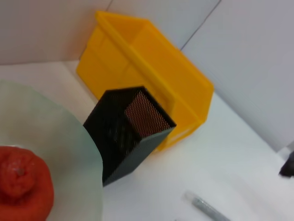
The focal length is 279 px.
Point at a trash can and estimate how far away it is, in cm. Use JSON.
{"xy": [151, 55], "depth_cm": 52.8}
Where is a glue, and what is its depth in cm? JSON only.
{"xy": [207, 210], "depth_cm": 43.1}
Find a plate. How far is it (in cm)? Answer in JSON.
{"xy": [78, 152], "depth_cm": 32.0}
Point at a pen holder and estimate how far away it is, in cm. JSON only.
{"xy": [128, 130], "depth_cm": 30.3}
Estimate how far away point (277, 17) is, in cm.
69.0
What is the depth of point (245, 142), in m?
0.68
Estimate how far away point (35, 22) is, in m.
0.39
